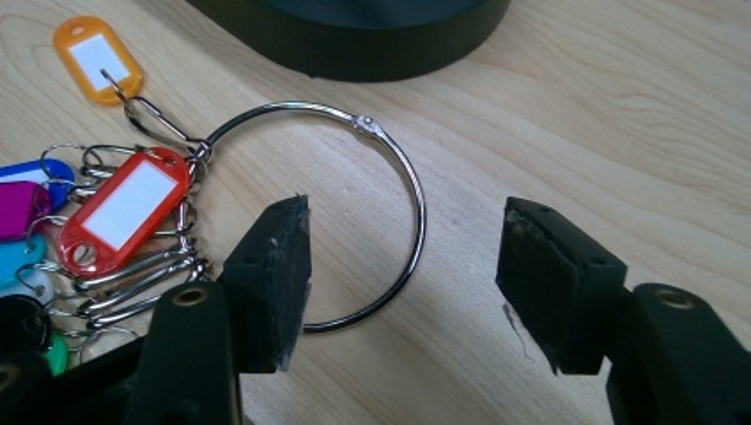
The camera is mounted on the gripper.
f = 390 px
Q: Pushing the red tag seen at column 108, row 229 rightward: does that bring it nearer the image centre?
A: yes
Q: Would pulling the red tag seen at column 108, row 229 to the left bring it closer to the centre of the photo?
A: no
